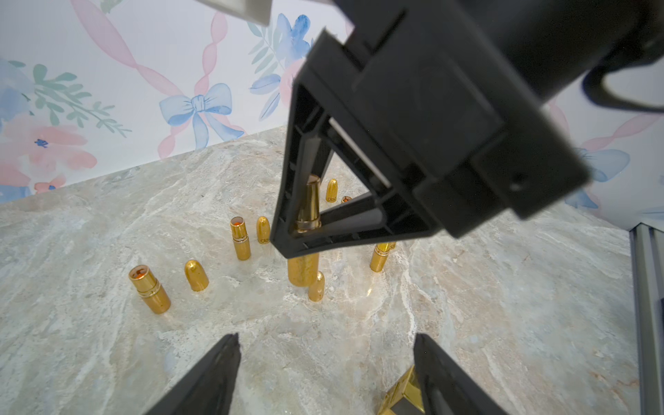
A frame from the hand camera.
* **the gold tube at 150,290 left or right of hand:** left
* **the gold tube at 150,290 camera depth:** 23.0 cm
